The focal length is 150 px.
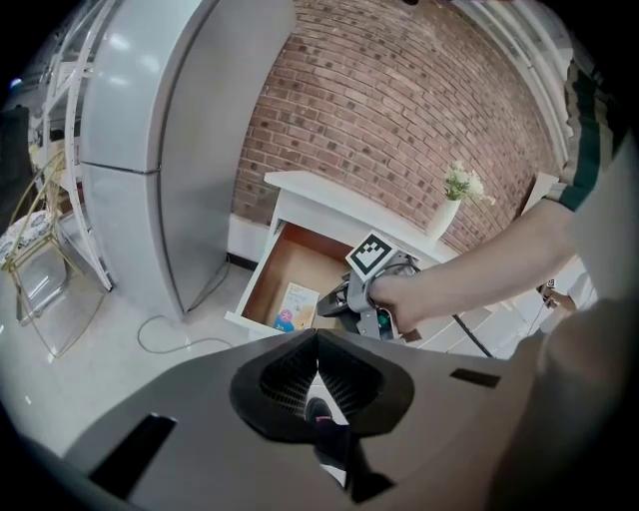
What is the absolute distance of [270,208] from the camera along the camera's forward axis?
864mm

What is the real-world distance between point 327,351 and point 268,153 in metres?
0.902

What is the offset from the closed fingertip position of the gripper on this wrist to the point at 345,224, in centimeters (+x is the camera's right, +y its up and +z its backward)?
(5.7, 12.2, -20.7)

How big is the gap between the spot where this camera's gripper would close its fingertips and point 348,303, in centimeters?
11.1

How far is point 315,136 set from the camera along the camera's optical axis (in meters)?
0.647

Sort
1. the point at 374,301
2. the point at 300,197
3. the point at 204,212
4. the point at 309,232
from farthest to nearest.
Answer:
the point at 204,212 > the point at 309,232 > the point at 300,197 > the point at 374,301

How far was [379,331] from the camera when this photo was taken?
0.600 ft

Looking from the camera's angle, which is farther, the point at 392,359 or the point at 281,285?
the point at 281,285

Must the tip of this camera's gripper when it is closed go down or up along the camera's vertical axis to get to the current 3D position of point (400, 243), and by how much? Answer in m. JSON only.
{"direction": "up", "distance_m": 0.080}

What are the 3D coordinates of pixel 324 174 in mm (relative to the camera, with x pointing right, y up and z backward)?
(49, 442, -752)

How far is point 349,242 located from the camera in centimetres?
34.7

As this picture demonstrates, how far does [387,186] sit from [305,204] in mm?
696

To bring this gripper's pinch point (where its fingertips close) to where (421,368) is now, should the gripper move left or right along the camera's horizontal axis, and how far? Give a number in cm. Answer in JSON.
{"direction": "right", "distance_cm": 3.9}

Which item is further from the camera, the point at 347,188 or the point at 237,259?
the point at 237,259

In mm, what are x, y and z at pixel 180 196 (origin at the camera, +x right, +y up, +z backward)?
(-443, 196, -373)

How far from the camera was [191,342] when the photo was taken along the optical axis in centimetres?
56.1

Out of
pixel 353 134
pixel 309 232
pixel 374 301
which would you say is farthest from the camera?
pixel 353 134

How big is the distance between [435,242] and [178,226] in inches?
40.42

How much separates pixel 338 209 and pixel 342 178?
61.8 centimetres

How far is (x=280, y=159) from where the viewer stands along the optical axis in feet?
2.341

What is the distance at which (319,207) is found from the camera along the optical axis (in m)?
0.303

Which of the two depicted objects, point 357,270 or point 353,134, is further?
point 353,134

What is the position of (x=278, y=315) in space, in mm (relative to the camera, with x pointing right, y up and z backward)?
(-92, -146, -346)

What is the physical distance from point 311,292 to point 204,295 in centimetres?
75.4

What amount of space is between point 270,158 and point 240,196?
0.960 ft

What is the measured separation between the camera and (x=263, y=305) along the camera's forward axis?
14.26 inches

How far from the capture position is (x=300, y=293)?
1.290 feet
